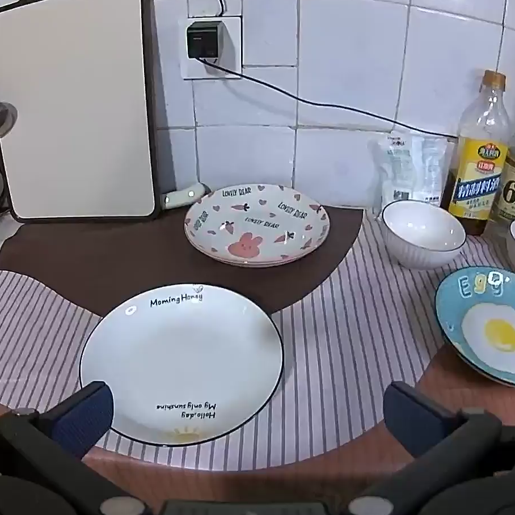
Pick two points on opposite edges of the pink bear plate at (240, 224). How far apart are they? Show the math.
Actual size ≈ 20.0 cm
Edges: (185, 225), (329, 225)
Size in pixels = 329 − 185 = 144 px
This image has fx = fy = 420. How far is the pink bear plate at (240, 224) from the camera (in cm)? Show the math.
Depth = focal length × actual size / size in pixels = 420 × 20.0 / 144 = 58.3 cm
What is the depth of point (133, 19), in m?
0.476
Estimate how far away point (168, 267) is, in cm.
55.6
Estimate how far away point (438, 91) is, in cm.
52.9
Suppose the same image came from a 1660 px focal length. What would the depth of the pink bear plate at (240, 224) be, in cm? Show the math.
Depth = focal length × actual size / size in pixels = 1660 × 20.0 / 144 = 230.6 cm
